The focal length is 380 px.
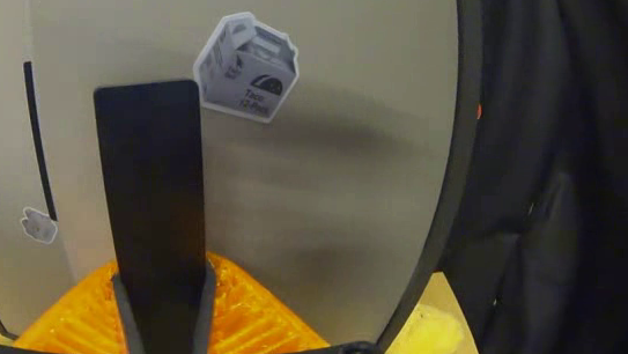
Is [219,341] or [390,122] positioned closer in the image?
[219,341]

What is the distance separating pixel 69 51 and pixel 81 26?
1.3 cm

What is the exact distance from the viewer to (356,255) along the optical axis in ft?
0.578

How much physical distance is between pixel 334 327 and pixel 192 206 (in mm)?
125

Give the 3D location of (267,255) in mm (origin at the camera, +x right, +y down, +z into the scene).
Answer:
(-19, 40, 166)

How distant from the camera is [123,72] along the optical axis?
11.9cm

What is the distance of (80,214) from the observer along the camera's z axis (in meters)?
0.138

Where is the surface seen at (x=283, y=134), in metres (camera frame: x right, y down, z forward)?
(-0.012, -0.019, 0.144)

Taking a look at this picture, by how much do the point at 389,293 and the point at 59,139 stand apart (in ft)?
0.595

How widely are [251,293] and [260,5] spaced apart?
11.7cm

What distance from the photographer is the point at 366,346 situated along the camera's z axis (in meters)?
0.087

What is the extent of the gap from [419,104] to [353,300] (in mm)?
113

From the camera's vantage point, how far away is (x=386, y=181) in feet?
0.533

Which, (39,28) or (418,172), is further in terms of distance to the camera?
(418,172)

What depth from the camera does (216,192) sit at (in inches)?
5.83

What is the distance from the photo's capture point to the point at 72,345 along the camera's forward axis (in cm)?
7.8

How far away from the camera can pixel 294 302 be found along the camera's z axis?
0.180m

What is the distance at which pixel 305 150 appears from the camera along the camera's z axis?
149 millimetres

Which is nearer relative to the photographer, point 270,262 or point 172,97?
point 172,97

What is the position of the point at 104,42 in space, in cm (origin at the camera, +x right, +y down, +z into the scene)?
(-7.7, -5.7, 11.3)

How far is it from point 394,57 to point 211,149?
0.084 metres
